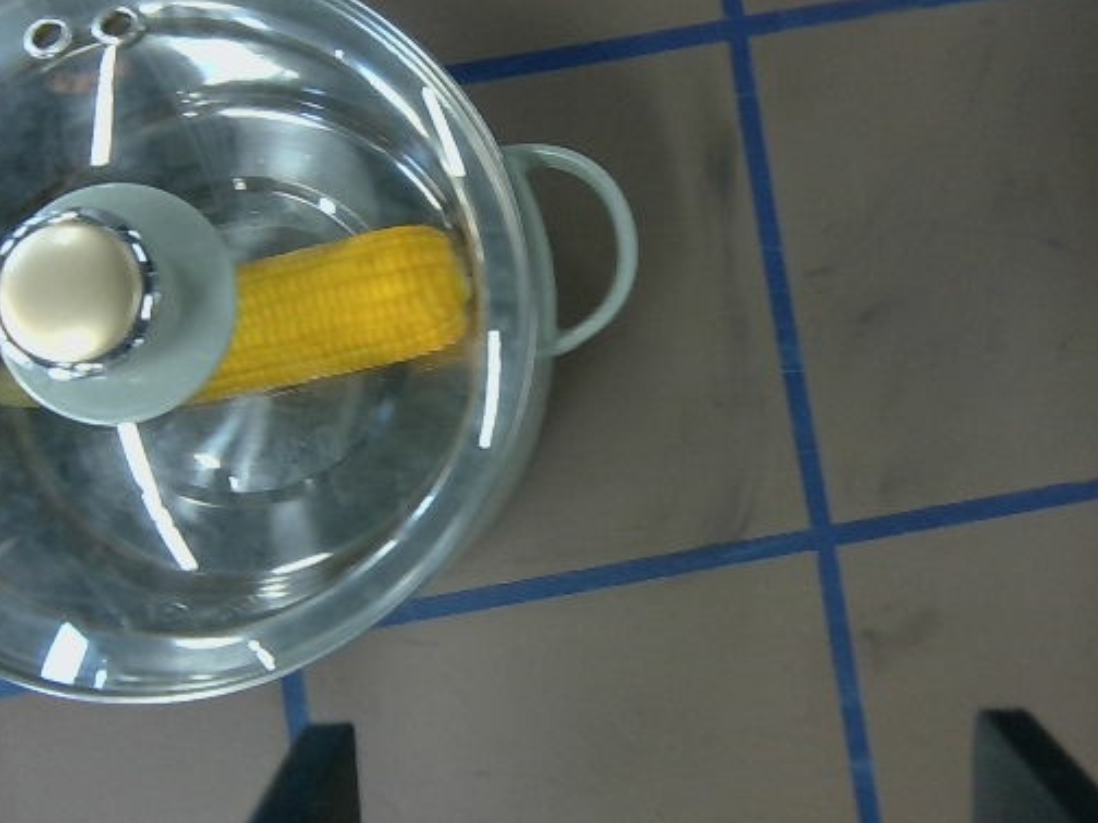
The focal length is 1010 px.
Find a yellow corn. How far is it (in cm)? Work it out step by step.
Location: (371, 299)
Edges: (311, 249), (338, 372)
Size in pixels = √((338 - 311)² + (372 - 249)²) = 126 px
Actual size ≈ 4.6 cm
Depth = focal length · actual size / size in pixels = 1010 · 4.6 / 126 = 36.9 cm
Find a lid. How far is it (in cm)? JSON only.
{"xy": [192, 549], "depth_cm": 39.1}
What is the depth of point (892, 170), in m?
0.463
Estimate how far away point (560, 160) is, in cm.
35.5
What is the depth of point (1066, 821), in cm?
11.1
